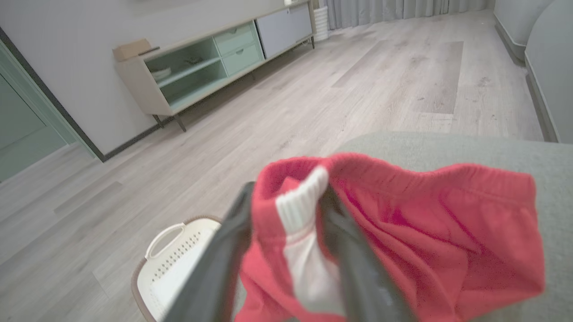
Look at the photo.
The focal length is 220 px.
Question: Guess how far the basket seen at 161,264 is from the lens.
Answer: Approx. 0.53 m

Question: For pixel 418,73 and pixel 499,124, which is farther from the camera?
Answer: Pixel 418,73

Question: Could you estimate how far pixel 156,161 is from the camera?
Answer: Approx. 1.25 m

